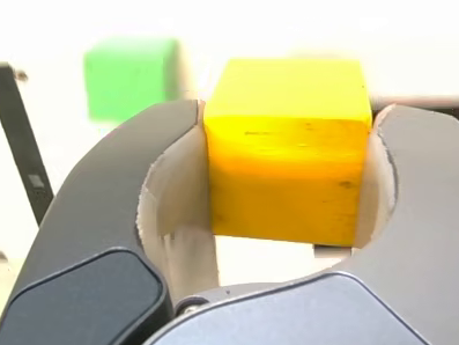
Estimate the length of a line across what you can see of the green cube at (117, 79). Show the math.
Actual span ≈ 4.6 cm
Opposite edges: (84, 79), (177, 79)
Span in the image = 177 - 84 = 93 px
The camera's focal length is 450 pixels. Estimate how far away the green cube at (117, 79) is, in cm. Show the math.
Distance = focal length * actual span / span in the image = 450 * 4.6 / 93 = 22.3 cm
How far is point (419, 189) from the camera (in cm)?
7.3
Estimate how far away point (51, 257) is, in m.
0.073
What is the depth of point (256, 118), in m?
0.097
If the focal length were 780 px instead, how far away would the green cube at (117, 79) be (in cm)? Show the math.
Distance = focal length * actual span / span in the image = 780 * 4.6 / 93 = 38.6 cm
